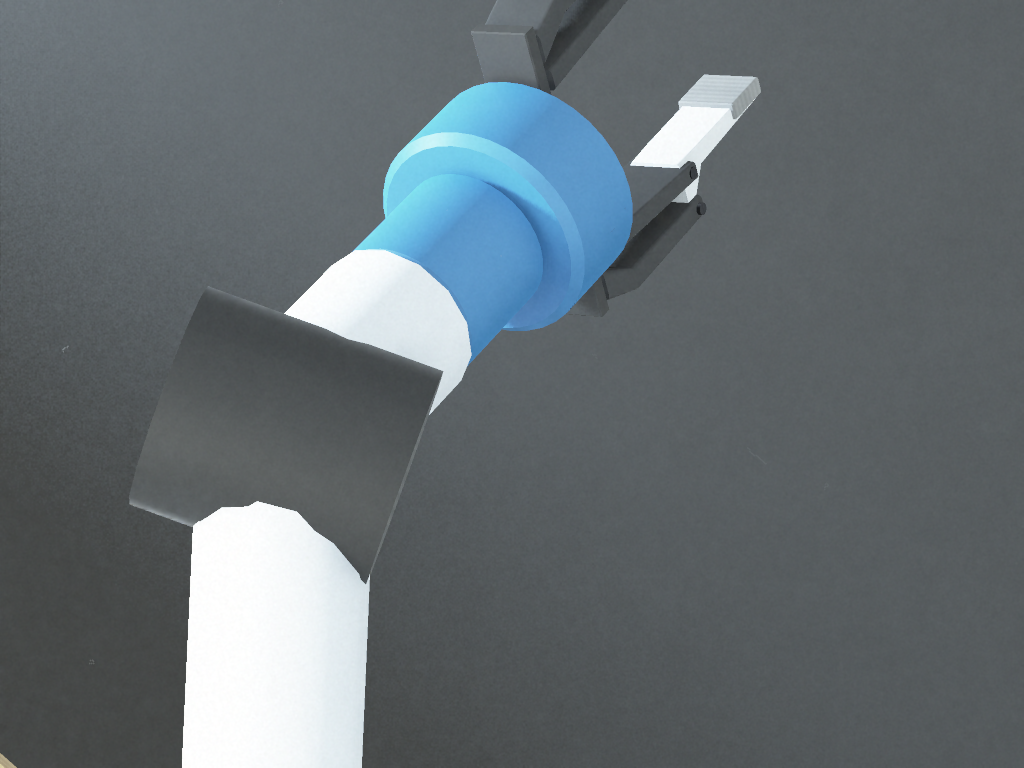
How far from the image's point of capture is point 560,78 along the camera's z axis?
5.253ft

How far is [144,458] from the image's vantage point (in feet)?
4.834

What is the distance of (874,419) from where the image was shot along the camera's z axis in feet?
8.216

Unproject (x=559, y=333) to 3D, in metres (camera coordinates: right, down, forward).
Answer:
(0.025, -0.027, 2.504)

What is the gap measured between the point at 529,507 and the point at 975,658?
25.2 cm

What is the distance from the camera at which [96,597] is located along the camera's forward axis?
2.505 meters

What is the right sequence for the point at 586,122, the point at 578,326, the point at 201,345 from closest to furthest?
the point at 201,345 → the point at 586,122 → the point at 578,326

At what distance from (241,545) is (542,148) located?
0.615ft

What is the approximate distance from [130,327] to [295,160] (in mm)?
126

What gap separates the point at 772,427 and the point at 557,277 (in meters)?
0.934

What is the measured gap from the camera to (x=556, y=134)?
62.07 inches

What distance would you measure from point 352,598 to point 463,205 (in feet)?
0.499

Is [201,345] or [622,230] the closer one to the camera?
[201,345]

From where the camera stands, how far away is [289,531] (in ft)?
4.831

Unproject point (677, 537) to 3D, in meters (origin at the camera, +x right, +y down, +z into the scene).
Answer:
(0.089, 0.082, 2.505)

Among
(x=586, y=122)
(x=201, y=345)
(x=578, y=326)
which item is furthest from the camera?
(x=578, y=326)

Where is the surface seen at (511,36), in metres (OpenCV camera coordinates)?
(0.000, -0.118, 1.588)

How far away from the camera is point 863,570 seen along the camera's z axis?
2505mm

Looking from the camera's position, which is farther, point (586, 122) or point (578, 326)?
point (578, 326)

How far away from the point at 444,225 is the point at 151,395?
3.185 feet

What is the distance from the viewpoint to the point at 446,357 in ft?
5.013

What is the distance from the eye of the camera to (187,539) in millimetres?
2505

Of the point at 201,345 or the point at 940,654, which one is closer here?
the point at 201,345
